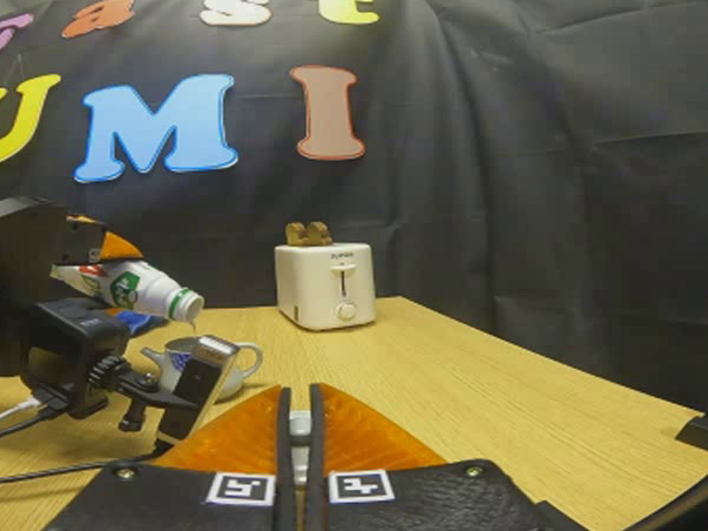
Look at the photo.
Operator: Which of the spot at (115,48) and the teapot lid at pixel (297,424) is at the greater distance from the camera?
Robot: the spot at (115,48)
Operator: camera to the spot at (110,69) distance pls
Robot: ~26.5 inches
Operator: Depth estimate for the white toaster at pixel (325,283), please.
Robot: ~22.6 inches
